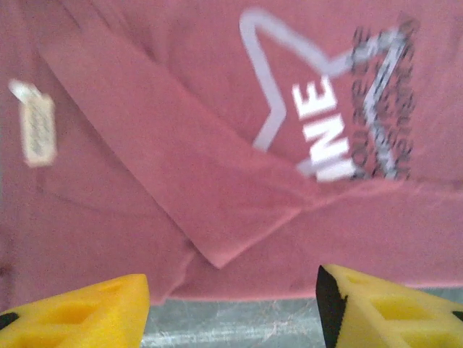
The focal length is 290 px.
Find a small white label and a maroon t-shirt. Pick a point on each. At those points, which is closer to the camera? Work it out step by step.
Small white label: at (35, 123), depth ≈ 17.1 cm
Maroon t-shirt: at (181, 181), depth ≈ 19.2 cm
Compare the depths: 17.1 < 19.2
Closer to the camera: small white label
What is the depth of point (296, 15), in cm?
20.9
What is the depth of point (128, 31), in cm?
18.3
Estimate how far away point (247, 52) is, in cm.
20.1
